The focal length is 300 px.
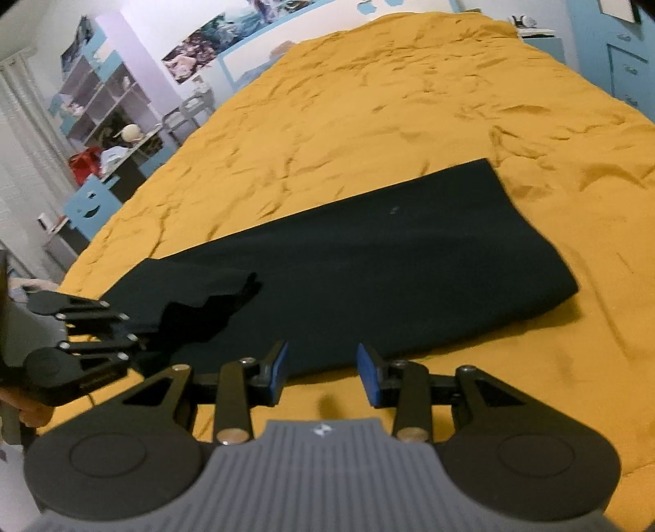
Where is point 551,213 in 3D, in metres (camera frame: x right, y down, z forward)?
(0.192, -0.051, 0.203)

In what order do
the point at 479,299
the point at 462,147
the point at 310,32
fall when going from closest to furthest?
1. the point at 479,299
2. the point at 462,147
3. the point at 310,32

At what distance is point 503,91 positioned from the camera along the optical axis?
0.417 metres

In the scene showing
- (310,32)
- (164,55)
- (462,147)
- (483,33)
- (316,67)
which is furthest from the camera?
(164,55)

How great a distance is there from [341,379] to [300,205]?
0.285 metres

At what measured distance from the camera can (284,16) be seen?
55.96 inches

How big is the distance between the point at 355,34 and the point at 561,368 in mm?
1574

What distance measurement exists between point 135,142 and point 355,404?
2440 millimetres

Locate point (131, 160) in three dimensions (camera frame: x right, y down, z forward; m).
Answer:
(-1.591, -0.934, 2.033)

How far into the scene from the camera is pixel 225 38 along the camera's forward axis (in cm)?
158.1

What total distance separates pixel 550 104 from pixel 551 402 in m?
0.424

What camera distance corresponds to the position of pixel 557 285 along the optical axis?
14.2 cm

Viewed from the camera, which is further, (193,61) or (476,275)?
(193,61)

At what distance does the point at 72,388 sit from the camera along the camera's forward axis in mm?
156

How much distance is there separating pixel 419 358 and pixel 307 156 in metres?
0.462

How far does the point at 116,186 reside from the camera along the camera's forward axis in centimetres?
203.0

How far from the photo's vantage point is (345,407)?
0.165m

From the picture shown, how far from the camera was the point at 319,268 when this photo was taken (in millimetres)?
265

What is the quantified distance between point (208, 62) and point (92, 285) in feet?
6.364

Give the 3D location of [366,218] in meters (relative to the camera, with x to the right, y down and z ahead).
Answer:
(0.041, -0.053, 0.289)

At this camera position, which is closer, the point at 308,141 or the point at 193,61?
the point at 308,141

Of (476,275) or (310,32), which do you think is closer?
(476,275)

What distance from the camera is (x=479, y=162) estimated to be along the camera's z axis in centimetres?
25.1
